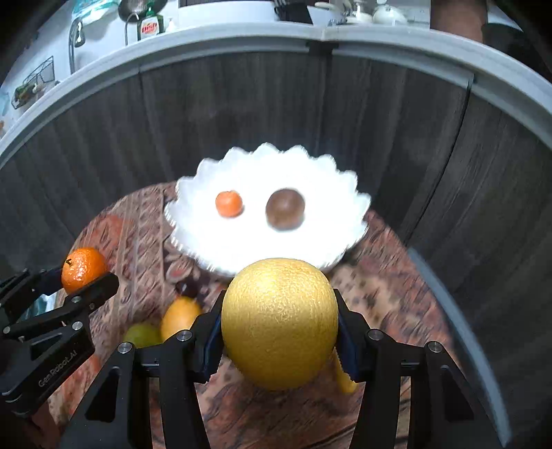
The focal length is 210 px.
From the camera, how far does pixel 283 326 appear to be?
73 millimetres

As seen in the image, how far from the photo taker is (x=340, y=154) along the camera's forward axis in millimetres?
495

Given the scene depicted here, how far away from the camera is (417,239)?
1.126 feet

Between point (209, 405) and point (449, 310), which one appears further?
point (449, 310)

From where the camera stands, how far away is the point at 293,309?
7.5 centimetres

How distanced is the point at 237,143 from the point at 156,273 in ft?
1.257

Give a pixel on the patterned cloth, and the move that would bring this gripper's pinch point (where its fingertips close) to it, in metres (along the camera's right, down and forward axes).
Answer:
[138, 235], offset (-0.248, -0.041, 0.186)

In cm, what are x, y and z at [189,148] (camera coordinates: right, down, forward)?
(-22.2, -22.1, 46.3)

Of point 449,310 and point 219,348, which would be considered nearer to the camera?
point 219,348

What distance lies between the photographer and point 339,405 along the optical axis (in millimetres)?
162

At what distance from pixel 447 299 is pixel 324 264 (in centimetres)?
28.8

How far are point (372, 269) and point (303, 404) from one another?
7.03 inches

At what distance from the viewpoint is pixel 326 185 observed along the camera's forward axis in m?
0.347

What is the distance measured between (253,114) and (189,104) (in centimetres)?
16.0

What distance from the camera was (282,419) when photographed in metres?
0.155

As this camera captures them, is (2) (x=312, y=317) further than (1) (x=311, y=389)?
No

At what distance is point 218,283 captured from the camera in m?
0.266

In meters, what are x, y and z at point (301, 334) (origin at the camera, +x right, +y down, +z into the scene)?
(0.008, 0.035, 0.073)
